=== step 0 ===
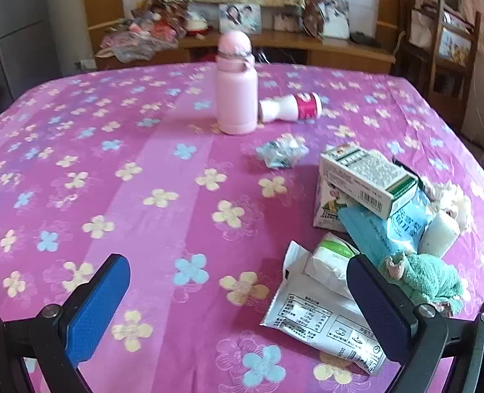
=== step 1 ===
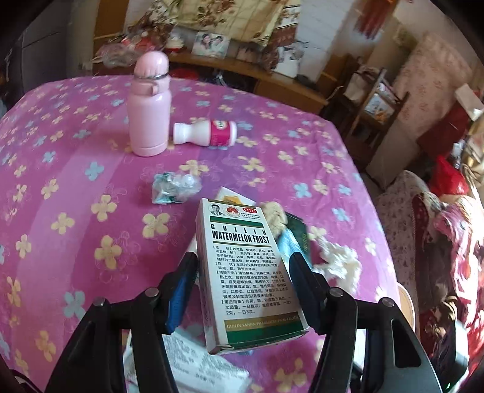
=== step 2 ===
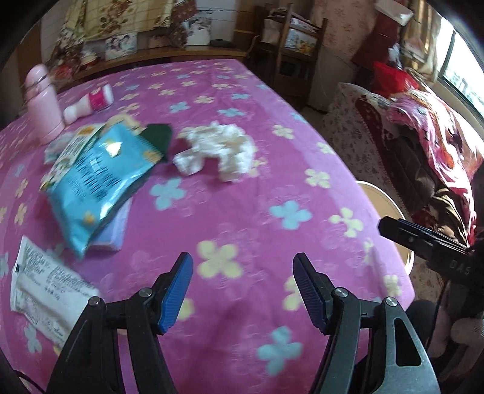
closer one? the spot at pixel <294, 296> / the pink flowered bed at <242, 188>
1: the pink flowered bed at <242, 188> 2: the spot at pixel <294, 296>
2: the spot at pixel <294, 296>
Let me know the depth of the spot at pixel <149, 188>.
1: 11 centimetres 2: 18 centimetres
2: 18 centimetres
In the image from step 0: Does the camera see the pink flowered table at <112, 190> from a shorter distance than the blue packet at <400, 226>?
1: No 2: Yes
1: No
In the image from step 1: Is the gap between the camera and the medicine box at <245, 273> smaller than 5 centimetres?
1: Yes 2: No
2: No
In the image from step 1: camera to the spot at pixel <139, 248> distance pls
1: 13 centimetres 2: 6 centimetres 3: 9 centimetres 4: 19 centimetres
4: 19 centimetres
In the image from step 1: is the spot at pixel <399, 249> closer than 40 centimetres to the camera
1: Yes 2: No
2: No
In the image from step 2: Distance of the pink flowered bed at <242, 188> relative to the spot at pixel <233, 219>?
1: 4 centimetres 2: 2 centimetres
1: 4 centimetres
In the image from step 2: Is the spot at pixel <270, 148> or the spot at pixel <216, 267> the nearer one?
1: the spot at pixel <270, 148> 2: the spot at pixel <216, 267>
2: the spot at pixel <216, 267>
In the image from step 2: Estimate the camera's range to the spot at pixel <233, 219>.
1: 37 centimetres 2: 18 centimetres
2: 18 centimetres
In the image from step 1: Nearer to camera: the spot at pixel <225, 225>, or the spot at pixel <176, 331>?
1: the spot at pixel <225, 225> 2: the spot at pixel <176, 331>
1: the spot at pixel <225, 225>
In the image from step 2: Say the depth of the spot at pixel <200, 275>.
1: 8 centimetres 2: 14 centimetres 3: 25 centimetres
2: 14 centimetres
